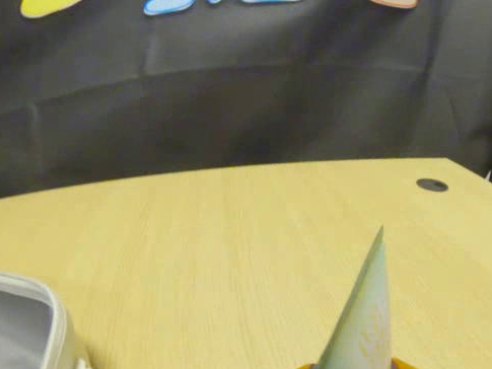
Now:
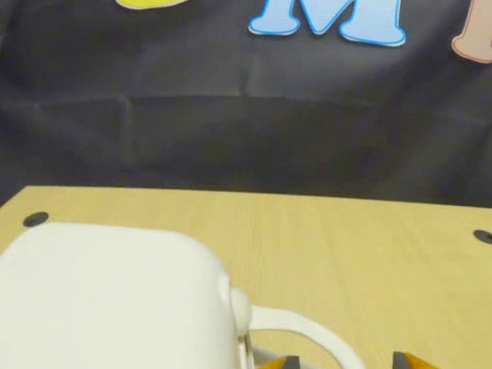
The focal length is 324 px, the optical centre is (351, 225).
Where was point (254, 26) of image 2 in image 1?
[149, 8]
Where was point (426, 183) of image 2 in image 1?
[361, 144]
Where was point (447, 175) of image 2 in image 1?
[384, 132]
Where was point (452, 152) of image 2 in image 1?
[384, 105]
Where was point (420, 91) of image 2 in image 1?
[334, 43]
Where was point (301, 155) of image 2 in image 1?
[213, 130]
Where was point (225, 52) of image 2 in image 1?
[123, 38]
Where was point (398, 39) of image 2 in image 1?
out of view
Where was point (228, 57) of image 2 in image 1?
[126, 42]
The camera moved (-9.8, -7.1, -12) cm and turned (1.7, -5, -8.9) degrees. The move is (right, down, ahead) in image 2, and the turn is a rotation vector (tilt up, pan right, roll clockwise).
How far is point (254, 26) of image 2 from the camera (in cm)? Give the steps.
Same point in image 1: (149, 8)
Lens distortion: too large to triangulate
Estimated depth: about 67.3 cm
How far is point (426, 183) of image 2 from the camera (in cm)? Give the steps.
Same point in image 1: (361, 144)
Lens distortion: too large to triangulate
Estimated depth: about 102.4 cm
